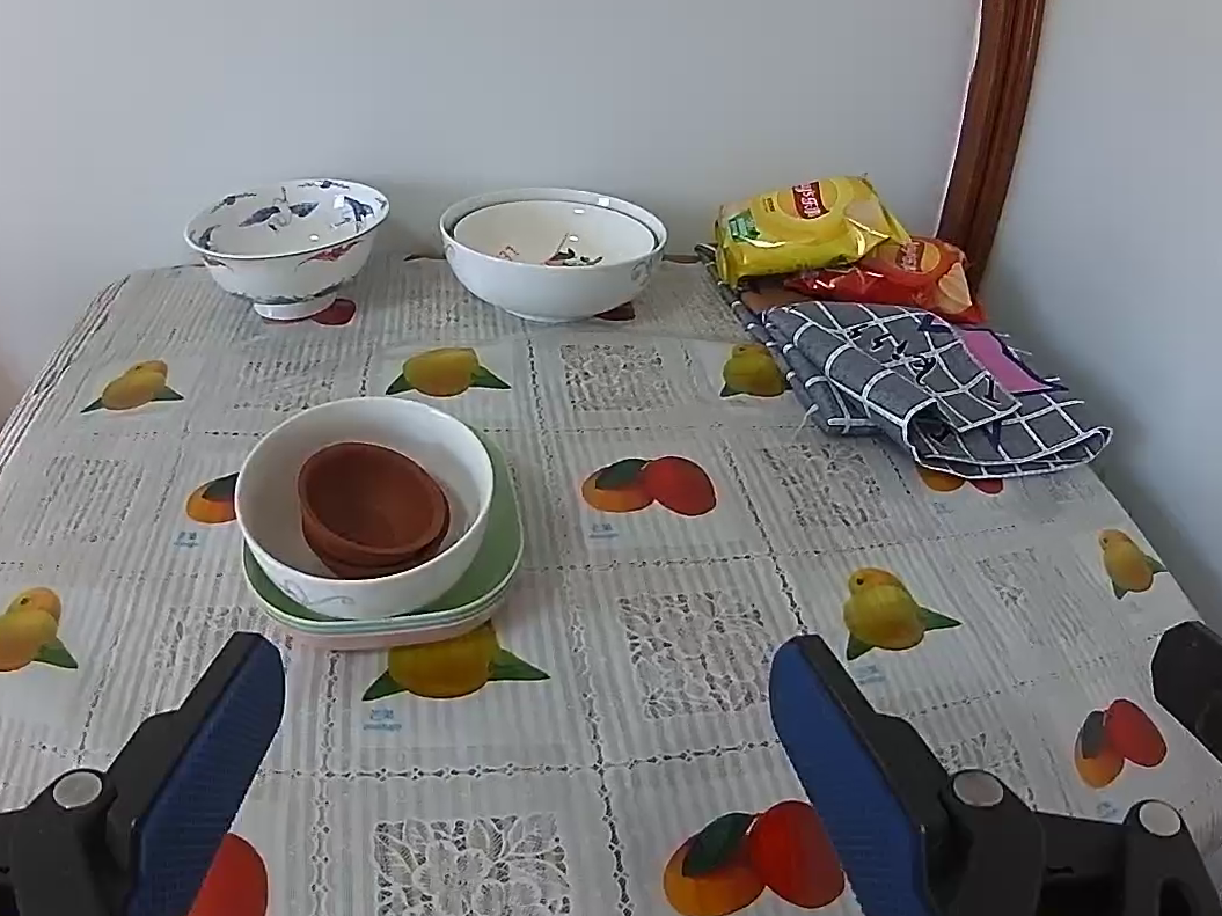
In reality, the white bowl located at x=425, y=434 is 4.8 inches wide.
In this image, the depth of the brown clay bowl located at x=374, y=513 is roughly 13.3 inches.
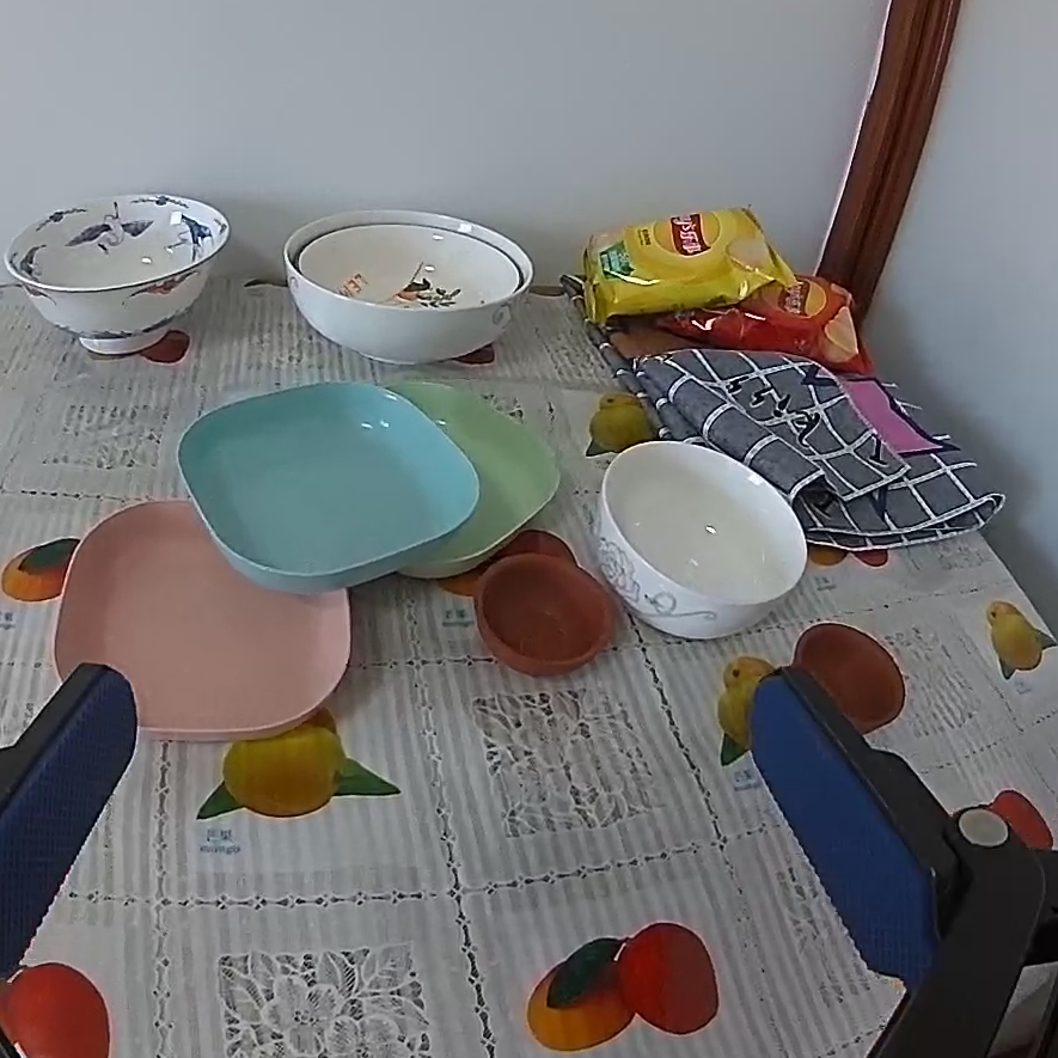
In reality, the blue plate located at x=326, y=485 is 5.4 inches wide.
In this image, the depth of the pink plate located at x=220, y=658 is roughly 13.2 inches.
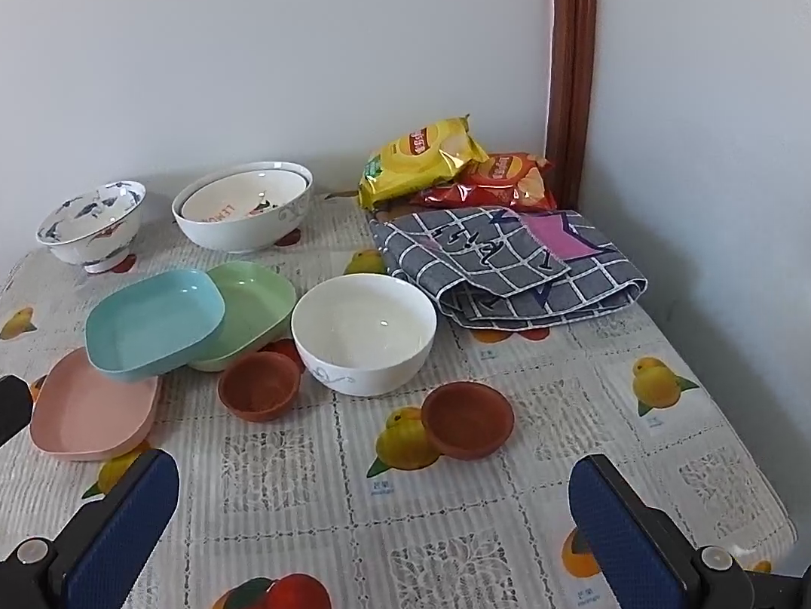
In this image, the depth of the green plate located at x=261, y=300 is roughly 20.0 inches.
